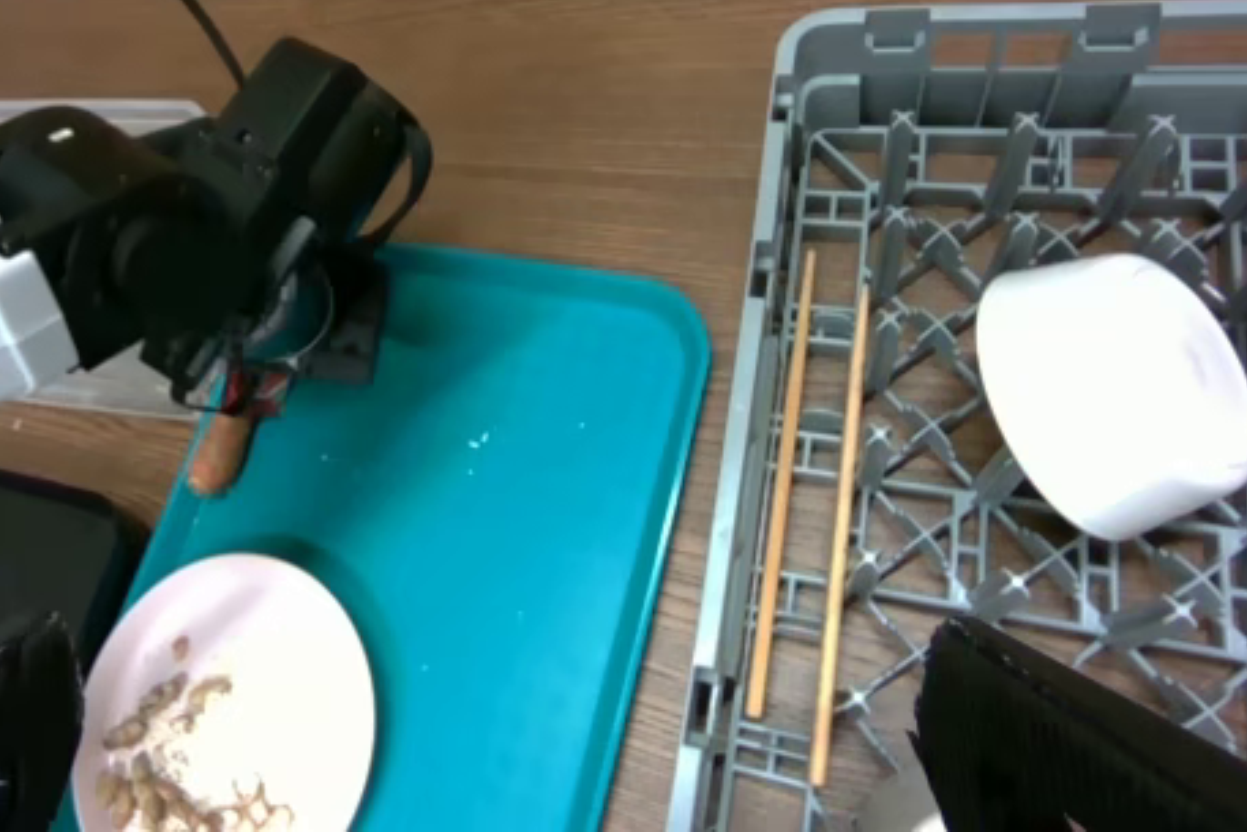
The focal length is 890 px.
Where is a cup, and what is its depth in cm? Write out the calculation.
Location: (1109, 358)
Edge pixels: (1054, 265), (1178, 513)
Apparent span = √((1178 - 1054)² + (513 - 265)²) = 277 px
True span ≈ 10.3 cm
Distance from the camera = focal length × true span / apparent span = 890 × 10.3 / 277 = 33.1 cm
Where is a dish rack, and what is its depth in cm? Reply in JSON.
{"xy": [1030, 85], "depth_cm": 44.9}
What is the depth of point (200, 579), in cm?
51.8
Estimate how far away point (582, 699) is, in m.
0.44
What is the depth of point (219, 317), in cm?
32.3
